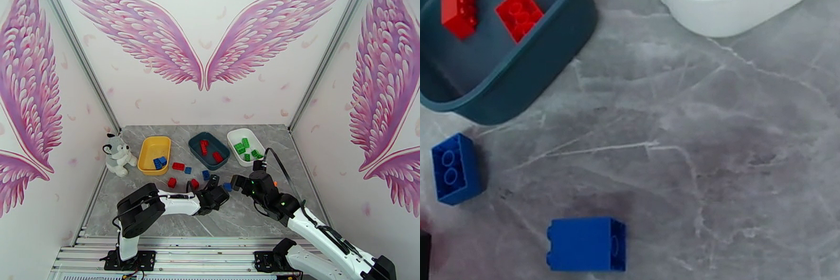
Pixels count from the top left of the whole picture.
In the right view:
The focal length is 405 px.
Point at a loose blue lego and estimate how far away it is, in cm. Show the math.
Position in the image: (586, 244)
Endpoints: (549, 244), (626, 244)
Size in pixels = 626 - 549 = 77 px
True size ≈ 4.7 cm
Distance = focal length * true size / size in pixels = 405 * 4.7 / 77 = 24.7 cm
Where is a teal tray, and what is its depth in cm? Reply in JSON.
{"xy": [510, 92], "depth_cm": 28.2}
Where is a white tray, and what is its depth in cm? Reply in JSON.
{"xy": [728, 16], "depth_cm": 23.5}
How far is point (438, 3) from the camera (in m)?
0.41
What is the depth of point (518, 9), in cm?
33.2
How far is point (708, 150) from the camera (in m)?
0.25
